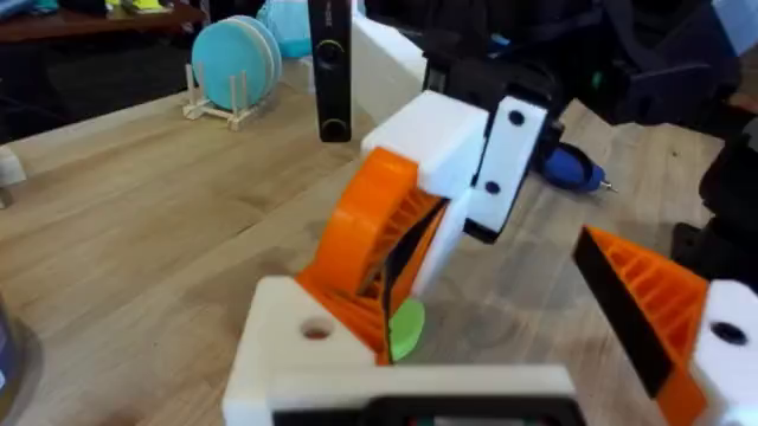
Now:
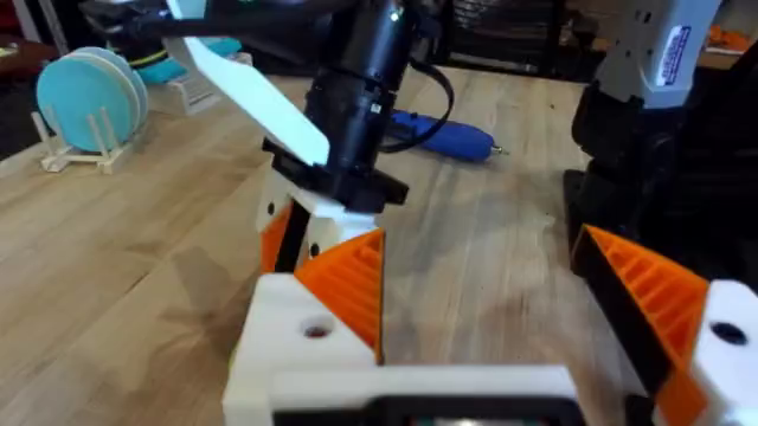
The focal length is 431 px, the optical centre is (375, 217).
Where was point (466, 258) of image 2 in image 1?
[552, 284]
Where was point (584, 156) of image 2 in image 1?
[702, 212]
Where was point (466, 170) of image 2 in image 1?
[568, 199]
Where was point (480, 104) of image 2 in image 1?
[594, 137]
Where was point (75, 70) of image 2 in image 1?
[228, 34]
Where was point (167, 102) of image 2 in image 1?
[294, 77]
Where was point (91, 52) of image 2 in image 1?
[245, 21]
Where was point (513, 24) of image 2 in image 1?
hidden
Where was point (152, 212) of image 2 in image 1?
[265, 171]
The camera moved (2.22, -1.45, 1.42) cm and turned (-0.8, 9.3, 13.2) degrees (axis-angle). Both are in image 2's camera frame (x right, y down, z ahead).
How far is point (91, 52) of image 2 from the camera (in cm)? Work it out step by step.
In image 1: (245, 21)
Lens distortion: small
With the camera's turn undone = (245, 21) rotated by (0.8, -9.3, -13.2) degrees = (116, 45)
Parallax in x = 116 - 91 = 25 px
Pixels from centre = 116 - 375 = -259 px
Depth = (focal length * move right - pixels from centre * move ahead) / parallax = (431 * 2.22 - (-259) * 1.42) / 25 = (956.82 - (-367.78)) / 25 = 1324.6 / 25 = 53.0 cm
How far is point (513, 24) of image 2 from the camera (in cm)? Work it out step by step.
In image 1: hidden, so can't triangulate
Depth ≈ 160.1 cm
